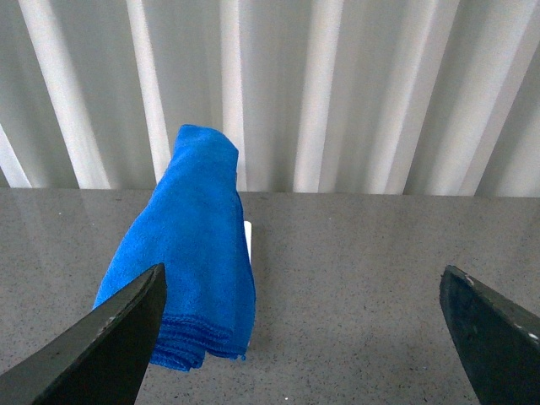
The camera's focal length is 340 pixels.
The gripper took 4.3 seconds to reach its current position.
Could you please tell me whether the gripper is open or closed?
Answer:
The gripper is open, with its two jaws well apart.
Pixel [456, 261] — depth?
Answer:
536 millimeters
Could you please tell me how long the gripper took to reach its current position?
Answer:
It took 4.3 seconds.
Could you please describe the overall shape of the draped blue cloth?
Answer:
It is tall and slanted, with a narrow rounded top that widens towards the bottom.
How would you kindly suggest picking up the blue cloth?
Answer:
Please pinch a fold of the cloth near its top and lift it slowly, so that whatever is underneath isn't knocked over.
